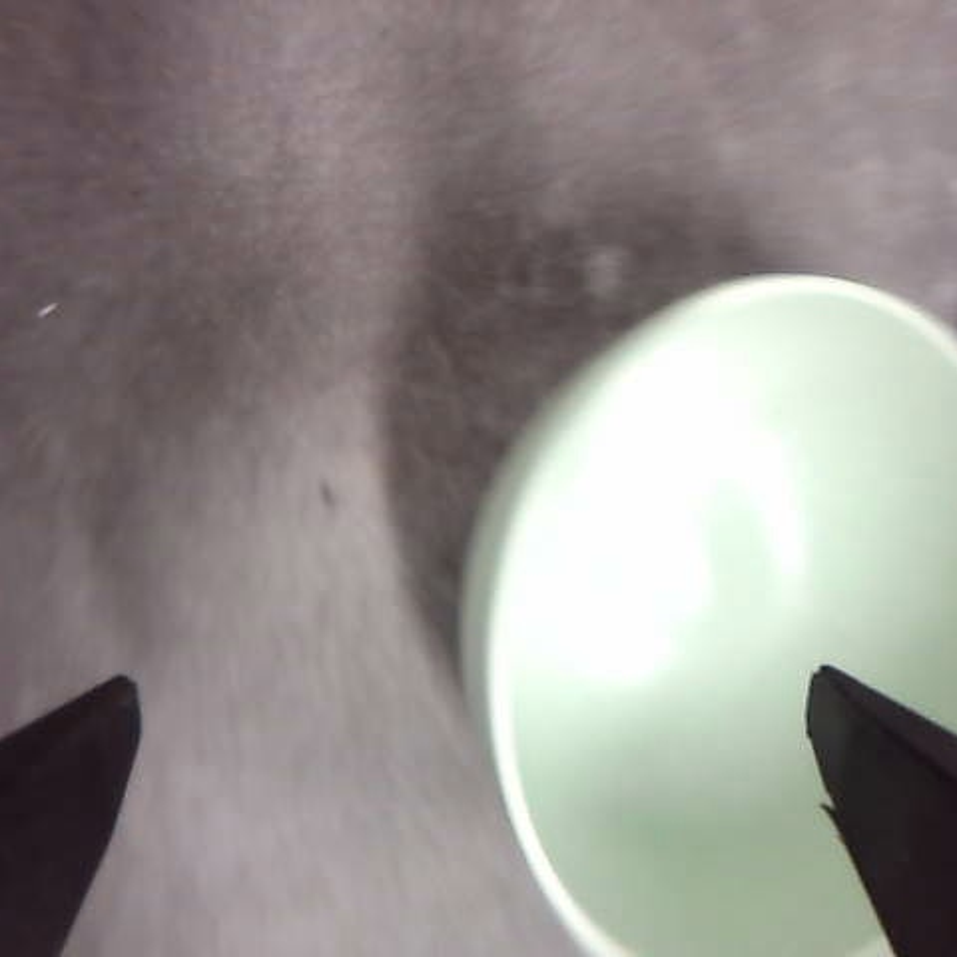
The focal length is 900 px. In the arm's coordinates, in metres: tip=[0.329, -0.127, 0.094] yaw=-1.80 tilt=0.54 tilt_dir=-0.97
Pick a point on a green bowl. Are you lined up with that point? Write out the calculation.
Green bowl: pixel (762, 621)
Spot straight below the gripper: (352, 630)
Offset right in the image ≈ 0.099 m
Offset up in the image ≈ -0.002 m
Image right, in the arm's axes = (cos(yaw), sin(yaw)) = (cos(-1.80), sin(-1.80)) = (-0.227, -0.974)
Image up, in the arm's axes = (-sin(yaw), cos(yaw)) = (0.974, -0.227)
Move = offset right × image right + offset up × image up = 0.099 × (-0.227, -0.974) + (-0.002) × (0.974, -0.227) = (-0.024, -0.096) m
Goal = tip + move = (0.329, -0.127) + (-0.024, -0.096) = (0.305, -0.223) m
Length of the move = √((-0.024)² + (-0.096)²) = 0.099 m
Lined up (within 0.02 m)? 0.099 ≥ 0.02, so no
